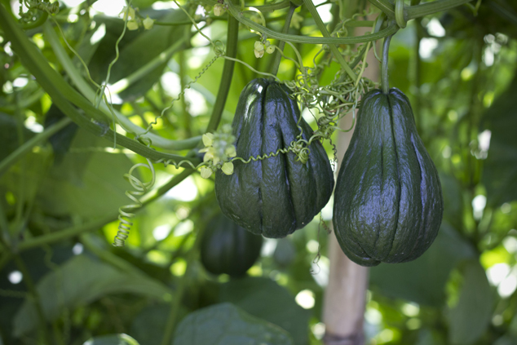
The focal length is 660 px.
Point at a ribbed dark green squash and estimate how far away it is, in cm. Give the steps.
Pixel: (386, 186)
Endpoints: (386, 261), (390, 90)
Apparent size = sqrt((390 - 386)**2 + (261 - 90)**2) = 171 px
True size ~ 14.3 cm
Distance from the camera = focal length * true size / apparent size = 660 * 14.3 / 171 = 55.2 cm
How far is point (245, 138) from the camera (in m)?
0.564
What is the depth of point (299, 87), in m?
0.570
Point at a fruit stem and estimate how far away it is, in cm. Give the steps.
Pixel: (282, 42)
Endpoints: (272, 74), (293, 3)
Apparent size = sqrt((293 - 272)**2 + (74 - 3)**2) = 74 px
True size ~ 6.2 cm
Distance from the camera = focal length * true size / apparent size = 660 * 6.2 / 74 = 55.3 cm
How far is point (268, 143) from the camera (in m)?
0.559
